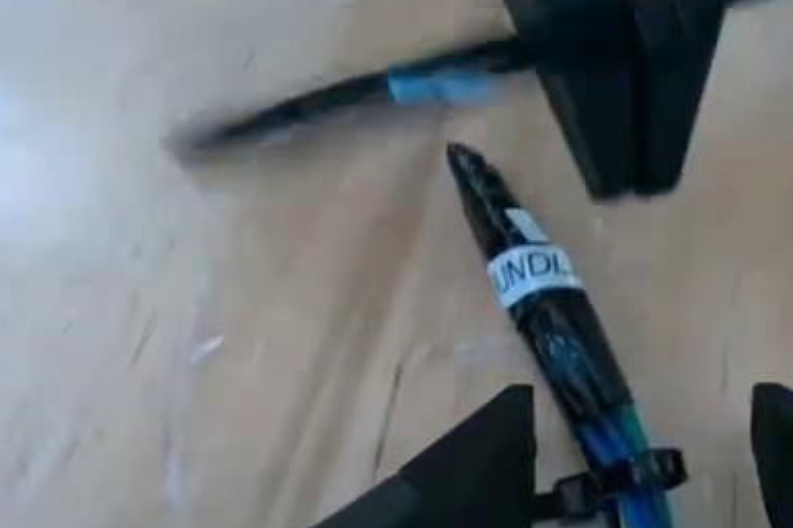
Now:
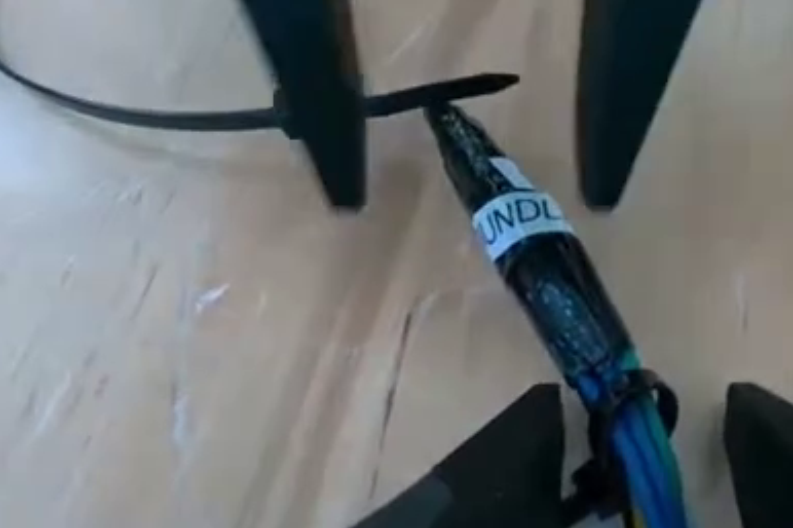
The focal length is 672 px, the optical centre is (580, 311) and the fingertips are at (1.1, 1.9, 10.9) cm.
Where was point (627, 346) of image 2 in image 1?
[626, 400]
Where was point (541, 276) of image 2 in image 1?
[549, 328]
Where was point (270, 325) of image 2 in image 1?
[265, 376]
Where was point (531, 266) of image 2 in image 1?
[540, 317]
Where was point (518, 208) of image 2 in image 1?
[530, 262]
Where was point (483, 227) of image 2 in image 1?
[497, 276]
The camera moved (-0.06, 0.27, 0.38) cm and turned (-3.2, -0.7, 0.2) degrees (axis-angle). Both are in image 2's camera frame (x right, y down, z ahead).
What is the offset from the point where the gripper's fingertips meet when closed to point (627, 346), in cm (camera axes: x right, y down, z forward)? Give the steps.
In image 1: (626, 400)
Lens distortion: small
Without the rotation = (626, 400) rotated by (3.2, 0.7, -0.2) degrees = (634, 362)
Disparity in y = 362 - 346 = 16 px
Pixels from centre = 362 - 311 = 51 px
Depth = (focal length * move down - pixels from centre * move ahead) / disparity = (672 * 0.27 - 51 * 0.38) / 16 = (181.44 - 19.38) / 16 = 162.06 / 16 = 10.1 cm
Right of the camera = (x - centre x) * depth / focal length = (627 - 580) * 10.1 / 672 = 0.7 cm
Down from the camera = (y - centre y) * depth / focal length = (346 - 311) * 10.1 / 672 = 0.5 cm
From the fingertips = (right, down, depth) - fingertips = (0.7, 0.5, 10.1) - (1.1, 1.9, 10.9) = (-0.4, -1.4, -0.8) cm
Between the fingers? maybe
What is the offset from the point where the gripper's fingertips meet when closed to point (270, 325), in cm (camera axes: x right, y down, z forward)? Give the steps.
In image 1: (265, 376)
Lens distortion: small
Without the rotation = (265, 376) rotated by (3.2, 0.7, -0.2) degrees = (276, 339)
Disparity in y = 339 - 325 = 14 px
Pixels from centre = 339 - 311 = 28 px
Depth = (focal length * move down - pixels from centre * move ahead) / disparity = (672 * 0.27 - 28 * 0.38) / 14 = (181.44 - 10.64) / 14 = 170.8 / 14 = 12.2 cm
Right of the camera = (x - centre x) * depth / focal length = (270 - 580) * 12.2 / 672 = -5.6 cm
Down from the camera = (y - centre y) * depth / focal length = (325 - 311) * 12.2 / 672 = 0.3 cm
From the fingertips = (right, down, depth) - fingertips = (-5.6, 0.3, 12.2) - (1.1, 1.9, 10.9) = (-6.7, -1.6, 1.3) cm
Between the fingers? no
